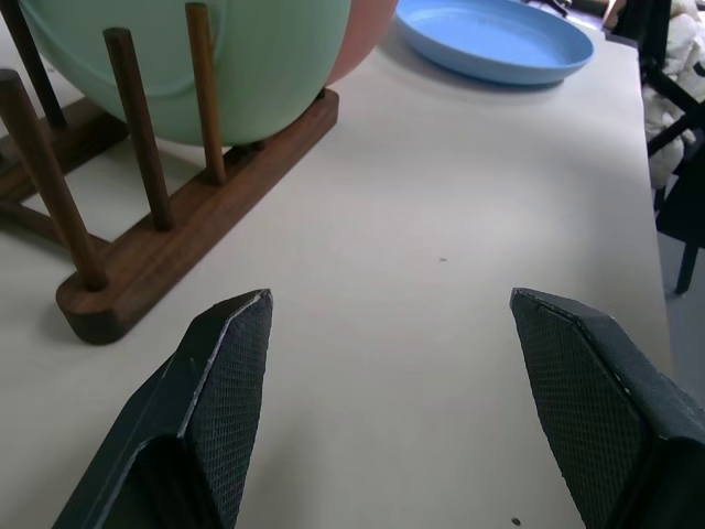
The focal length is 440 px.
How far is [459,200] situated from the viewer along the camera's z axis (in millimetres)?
259

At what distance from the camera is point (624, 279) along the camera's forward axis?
9.09 inches

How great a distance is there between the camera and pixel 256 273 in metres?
0.200

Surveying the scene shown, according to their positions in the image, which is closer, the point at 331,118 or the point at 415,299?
the point at 415,299

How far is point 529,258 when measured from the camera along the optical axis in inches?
9.08

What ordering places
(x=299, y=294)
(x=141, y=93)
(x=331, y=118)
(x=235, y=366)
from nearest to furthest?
(x=235, y=366) → (x=141, y=93) → (x=299, y=294) → (x=331, y=118)

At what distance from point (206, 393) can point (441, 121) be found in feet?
0.995

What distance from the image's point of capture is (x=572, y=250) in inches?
9.47

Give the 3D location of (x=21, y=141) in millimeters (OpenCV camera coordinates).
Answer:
(-90, -34, 116)

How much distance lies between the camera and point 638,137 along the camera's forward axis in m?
0.358

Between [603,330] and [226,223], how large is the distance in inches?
6.95

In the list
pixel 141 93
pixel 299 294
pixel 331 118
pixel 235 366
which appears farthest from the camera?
pixel 331 118

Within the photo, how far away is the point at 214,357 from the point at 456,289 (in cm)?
15.6

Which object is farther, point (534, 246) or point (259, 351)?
point (534, 246)

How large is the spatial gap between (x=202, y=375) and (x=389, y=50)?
41.1 cm

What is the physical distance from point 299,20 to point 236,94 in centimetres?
4.2

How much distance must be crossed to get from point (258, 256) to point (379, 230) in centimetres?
6.5

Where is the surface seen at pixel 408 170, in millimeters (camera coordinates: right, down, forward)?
(35, -61, 274)

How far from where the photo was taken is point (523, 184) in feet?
0.920

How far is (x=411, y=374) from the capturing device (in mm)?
171

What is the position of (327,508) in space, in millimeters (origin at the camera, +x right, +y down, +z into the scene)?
(-8, 74, 131)

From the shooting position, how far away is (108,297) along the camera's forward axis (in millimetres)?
159
